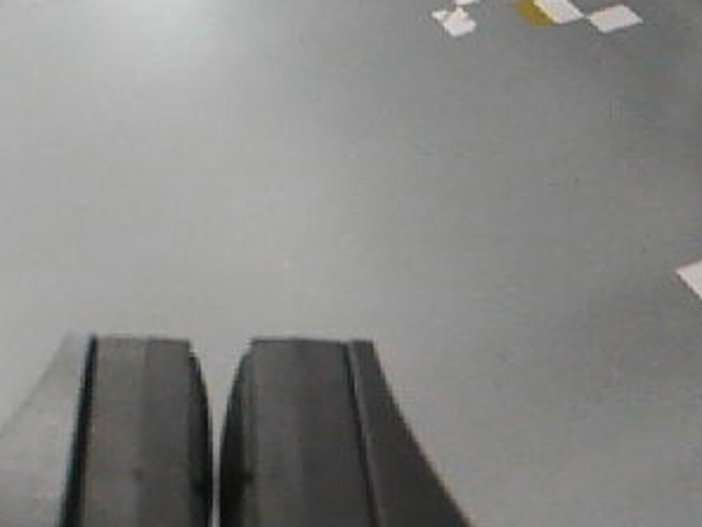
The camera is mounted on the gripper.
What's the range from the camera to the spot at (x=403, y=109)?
1.68 m.
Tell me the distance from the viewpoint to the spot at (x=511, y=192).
Close to 1.56 m.
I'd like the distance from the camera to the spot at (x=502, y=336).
Roughly 1.38 m from the viewpoint.
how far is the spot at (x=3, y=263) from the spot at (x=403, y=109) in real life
Estimated: 0.61 m.
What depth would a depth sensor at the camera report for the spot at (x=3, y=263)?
It's 1.45 m away.
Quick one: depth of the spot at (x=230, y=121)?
Estimated at 1.66 m.
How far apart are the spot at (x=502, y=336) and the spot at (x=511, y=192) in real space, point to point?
Looks like 0.25 m.
